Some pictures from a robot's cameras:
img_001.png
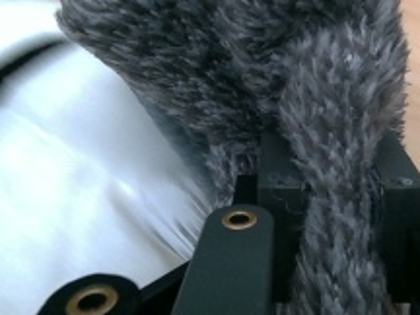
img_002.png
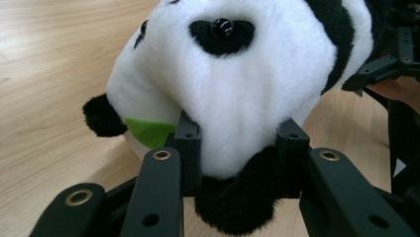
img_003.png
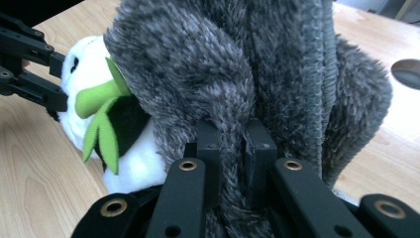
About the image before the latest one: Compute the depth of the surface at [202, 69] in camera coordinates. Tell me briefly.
8 cm from the camera.
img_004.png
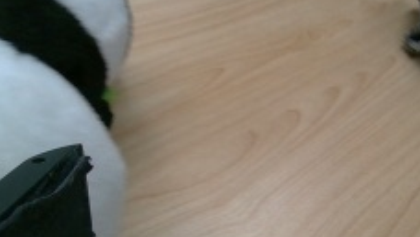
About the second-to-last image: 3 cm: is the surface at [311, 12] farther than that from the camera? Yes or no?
yes
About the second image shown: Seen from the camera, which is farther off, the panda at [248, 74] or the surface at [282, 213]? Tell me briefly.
The surface at [282, 213] is further.
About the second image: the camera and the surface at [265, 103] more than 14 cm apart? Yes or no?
no
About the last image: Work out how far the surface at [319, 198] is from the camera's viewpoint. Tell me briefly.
It's roughly 23 cm from the lens.
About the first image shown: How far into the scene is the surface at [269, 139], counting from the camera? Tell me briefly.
About 9 cm from the camera.
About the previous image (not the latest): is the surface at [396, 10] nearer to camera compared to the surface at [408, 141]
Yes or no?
no
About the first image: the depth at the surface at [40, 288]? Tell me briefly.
I'd say 17 cm.
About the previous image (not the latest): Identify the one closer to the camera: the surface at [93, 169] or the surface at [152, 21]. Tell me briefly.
Should be the surface at [152, 21].
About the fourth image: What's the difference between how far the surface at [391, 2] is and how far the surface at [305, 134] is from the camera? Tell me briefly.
Looks like 16 cm.
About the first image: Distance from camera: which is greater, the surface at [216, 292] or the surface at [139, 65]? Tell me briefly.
The farther one is the surface at [139, 65].
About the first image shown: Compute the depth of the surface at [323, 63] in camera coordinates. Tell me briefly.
8 cm from the camera.
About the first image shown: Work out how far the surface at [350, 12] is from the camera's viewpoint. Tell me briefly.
Somewhere near 8 cm.
